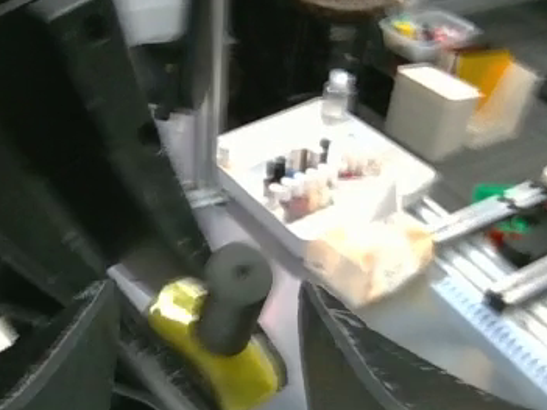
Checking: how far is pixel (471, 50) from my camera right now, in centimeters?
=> Around 258.1 cm.
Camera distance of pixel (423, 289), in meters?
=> I'd estimate 0.818 m.
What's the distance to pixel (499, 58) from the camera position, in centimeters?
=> Estimated at 251.1 cm.
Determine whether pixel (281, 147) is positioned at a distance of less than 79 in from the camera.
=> Yes.
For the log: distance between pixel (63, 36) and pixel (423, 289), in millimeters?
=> Estimated: 724 mm.
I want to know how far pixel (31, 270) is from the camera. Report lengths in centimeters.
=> Approximately 15.4 cm.
